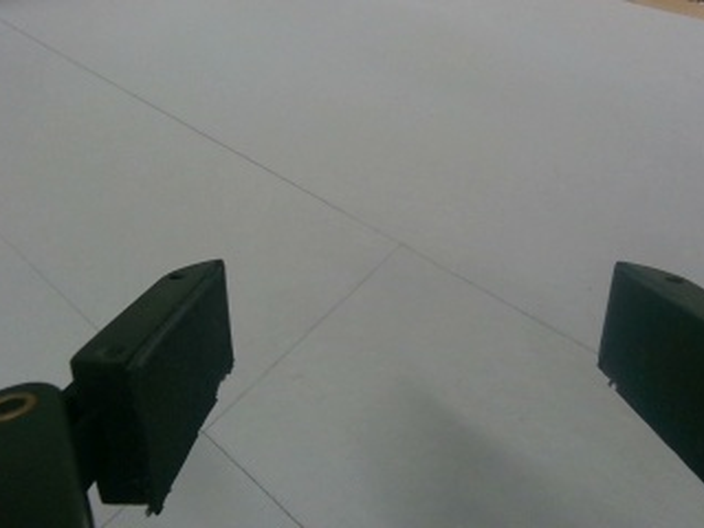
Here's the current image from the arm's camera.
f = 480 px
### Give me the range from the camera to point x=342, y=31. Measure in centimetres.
30.3 cm.

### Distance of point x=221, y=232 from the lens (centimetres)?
18.6 cm.

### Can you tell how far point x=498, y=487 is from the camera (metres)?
0.122 m.

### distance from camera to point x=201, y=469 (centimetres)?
12.7 cm.

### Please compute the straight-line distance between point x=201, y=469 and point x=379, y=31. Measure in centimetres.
27.3 cm.

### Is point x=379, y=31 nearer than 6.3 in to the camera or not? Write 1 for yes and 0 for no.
0

